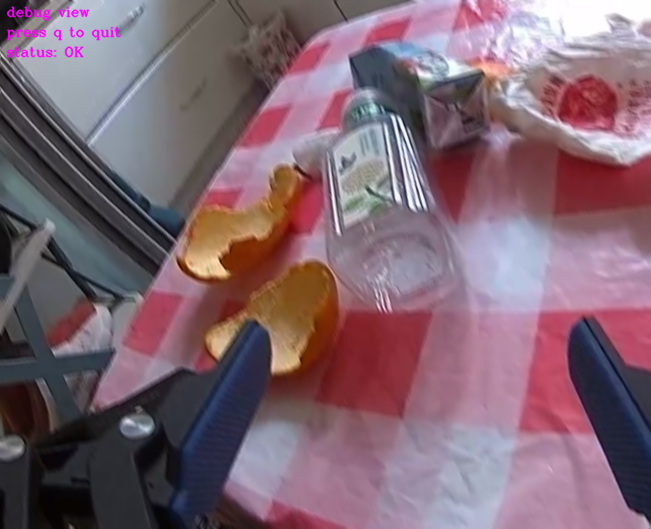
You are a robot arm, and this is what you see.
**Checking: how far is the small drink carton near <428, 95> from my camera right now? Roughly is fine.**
Approximately 26 centimeters.

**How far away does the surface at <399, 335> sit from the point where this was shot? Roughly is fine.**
Approximately 24 centimeters.

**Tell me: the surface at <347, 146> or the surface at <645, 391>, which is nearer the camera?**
The surface at <645, 391>.

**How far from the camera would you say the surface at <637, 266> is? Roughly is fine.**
Approximately 18 centimeters.

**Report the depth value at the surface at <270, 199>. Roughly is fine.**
Approximately 37 centimeters.

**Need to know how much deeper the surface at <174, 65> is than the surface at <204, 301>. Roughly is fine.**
Approximately 104 centimeters.

